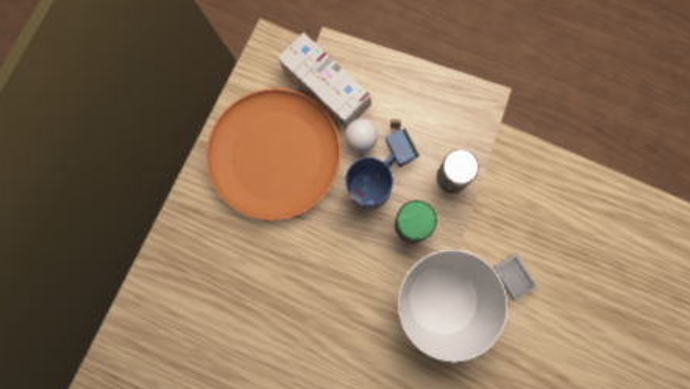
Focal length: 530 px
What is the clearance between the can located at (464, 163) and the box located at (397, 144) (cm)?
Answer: 5.1
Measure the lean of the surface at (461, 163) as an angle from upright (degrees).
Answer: 90
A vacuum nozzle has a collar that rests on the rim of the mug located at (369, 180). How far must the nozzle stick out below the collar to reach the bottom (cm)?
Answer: 10.6
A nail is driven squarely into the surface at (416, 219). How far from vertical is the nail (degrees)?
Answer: 0
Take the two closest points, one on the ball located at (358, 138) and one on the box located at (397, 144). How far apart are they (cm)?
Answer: 1.5
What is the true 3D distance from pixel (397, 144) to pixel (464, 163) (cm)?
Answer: 15.5
